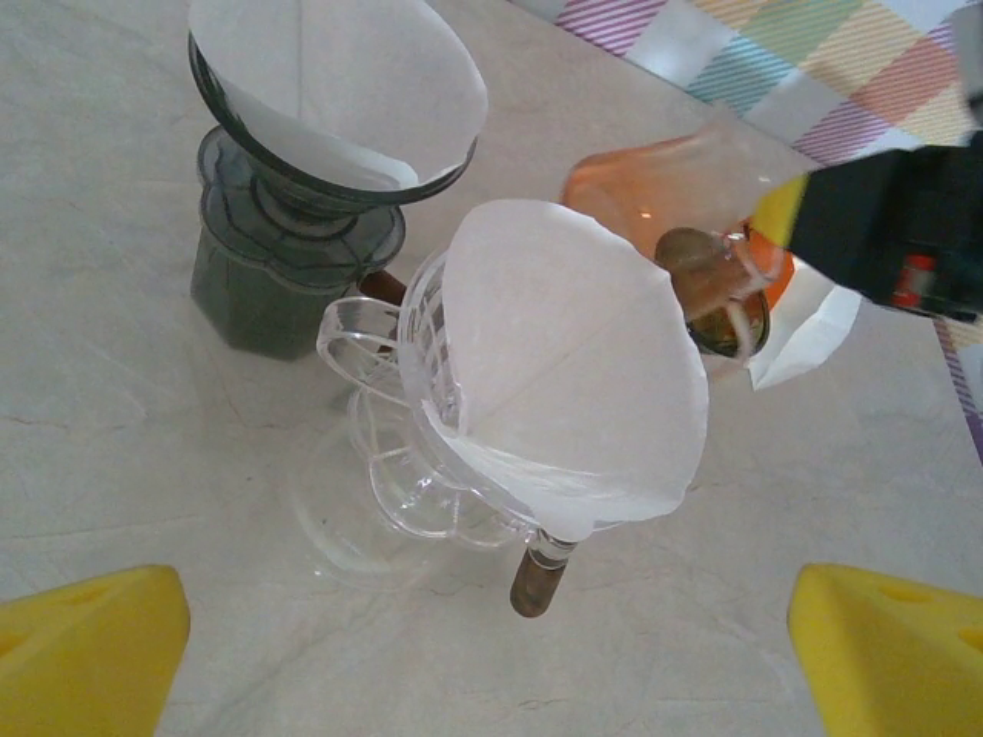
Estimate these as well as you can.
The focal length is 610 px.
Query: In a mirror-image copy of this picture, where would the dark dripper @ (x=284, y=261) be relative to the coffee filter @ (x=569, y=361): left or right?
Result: right
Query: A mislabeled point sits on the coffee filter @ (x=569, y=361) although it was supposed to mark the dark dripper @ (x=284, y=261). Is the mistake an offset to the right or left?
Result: right
